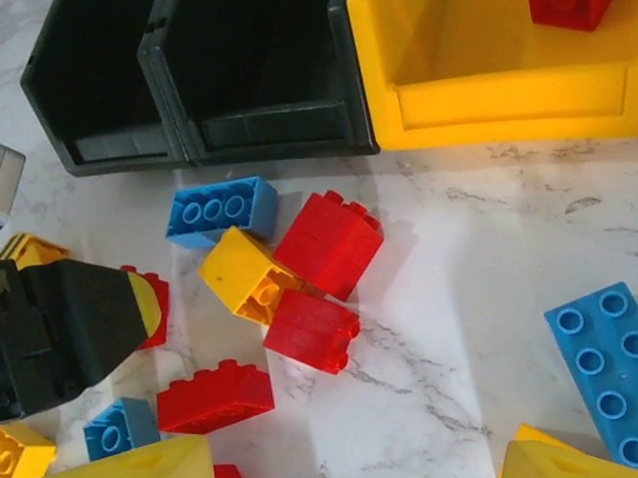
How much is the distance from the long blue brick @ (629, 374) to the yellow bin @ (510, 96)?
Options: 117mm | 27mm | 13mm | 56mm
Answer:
117mm
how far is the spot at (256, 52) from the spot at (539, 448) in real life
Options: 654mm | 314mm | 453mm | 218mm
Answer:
314mm
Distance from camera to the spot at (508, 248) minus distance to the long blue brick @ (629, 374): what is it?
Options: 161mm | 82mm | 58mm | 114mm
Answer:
58mm
